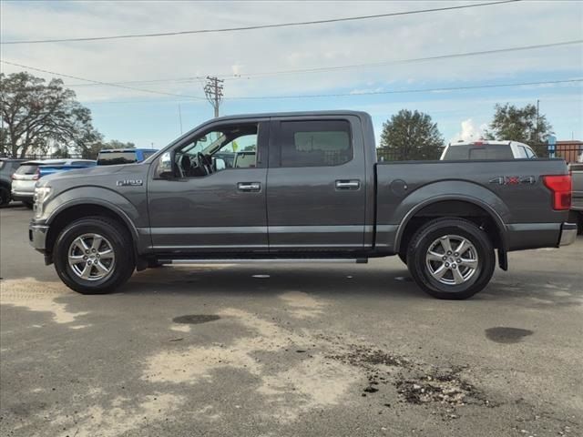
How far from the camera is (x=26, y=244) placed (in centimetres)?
1084

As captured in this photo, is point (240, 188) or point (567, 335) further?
point (240, 188)

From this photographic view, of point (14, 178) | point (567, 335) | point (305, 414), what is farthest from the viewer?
point (14, 178)

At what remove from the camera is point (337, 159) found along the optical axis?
5.98 metres

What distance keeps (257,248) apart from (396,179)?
67.5 inches

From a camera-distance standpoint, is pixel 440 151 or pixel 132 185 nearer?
pixel 132 185

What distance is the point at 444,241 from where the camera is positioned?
5844mm

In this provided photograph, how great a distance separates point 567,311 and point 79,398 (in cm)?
462

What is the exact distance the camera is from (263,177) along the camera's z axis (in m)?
5.96

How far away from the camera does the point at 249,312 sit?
18.2 feet

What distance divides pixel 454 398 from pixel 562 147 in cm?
2551

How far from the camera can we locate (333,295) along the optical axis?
6246 millimetres

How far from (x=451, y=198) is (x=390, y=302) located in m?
1.30

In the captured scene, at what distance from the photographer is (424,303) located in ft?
19.0

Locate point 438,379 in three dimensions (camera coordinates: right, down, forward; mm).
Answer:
(1026, 1122, 3766)

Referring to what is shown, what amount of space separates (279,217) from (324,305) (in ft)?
3.55

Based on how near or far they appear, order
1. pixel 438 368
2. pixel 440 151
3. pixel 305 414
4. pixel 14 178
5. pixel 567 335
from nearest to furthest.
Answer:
pixel 305 414 < pixel 438 368 < pixel 567 335 < pixel 14 178 < pixel 440 151

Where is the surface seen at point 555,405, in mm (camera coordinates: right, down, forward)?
(1639, 1163, 3354)

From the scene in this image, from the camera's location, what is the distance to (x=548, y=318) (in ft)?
17.2

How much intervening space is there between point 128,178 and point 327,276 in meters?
2.91

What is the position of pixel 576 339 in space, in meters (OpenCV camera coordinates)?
(2.43, 1.03, 4.61)

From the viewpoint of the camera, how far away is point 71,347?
4551 mm
